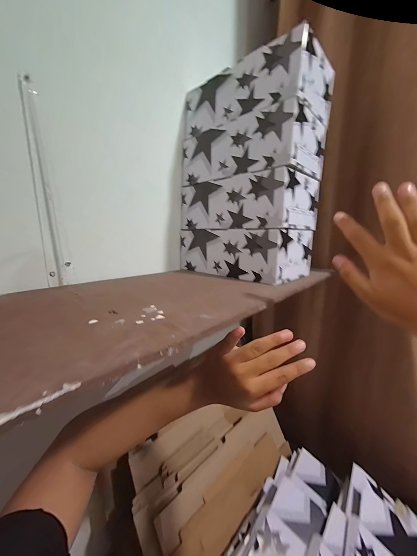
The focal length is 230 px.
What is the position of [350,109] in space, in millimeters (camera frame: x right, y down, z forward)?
(312, -370, 502)

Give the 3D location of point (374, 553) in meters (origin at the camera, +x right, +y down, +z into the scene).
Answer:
(0.301, 0.498, 0.413)

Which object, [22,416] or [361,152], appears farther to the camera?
[361,152]

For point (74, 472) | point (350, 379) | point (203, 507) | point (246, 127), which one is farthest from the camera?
point (350, 379)

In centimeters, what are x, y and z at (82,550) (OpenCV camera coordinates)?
(-27.3, 59.0, 49.4)

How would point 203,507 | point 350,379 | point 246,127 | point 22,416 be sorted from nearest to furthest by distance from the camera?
point 22,416
point 246,127
point 203,507
point 350,379

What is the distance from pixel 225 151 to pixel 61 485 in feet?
1.86

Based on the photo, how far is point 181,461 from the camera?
0.50 m

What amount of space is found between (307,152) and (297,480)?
0.72 meters

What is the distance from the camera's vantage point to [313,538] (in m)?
0.42

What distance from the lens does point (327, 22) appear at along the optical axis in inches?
19.22

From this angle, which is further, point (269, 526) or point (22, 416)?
point (269, 526)

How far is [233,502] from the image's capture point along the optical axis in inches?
19.49

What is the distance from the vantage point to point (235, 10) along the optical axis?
0.58m

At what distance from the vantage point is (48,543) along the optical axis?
0.751 feet

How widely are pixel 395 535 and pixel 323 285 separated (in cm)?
50.5

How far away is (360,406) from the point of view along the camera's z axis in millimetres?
578

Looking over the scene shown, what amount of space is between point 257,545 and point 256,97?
0.80 meters

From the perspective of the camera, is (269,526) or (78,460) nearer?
(78,460)

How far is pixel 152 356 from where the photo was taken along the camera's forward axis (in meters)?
0.17

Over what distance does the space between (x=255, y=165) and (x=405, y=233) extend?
27.0cm

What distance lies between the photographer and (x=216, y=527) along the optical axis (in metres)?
0.45

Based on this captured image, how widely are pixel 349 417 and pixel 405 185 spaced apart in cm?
60.3
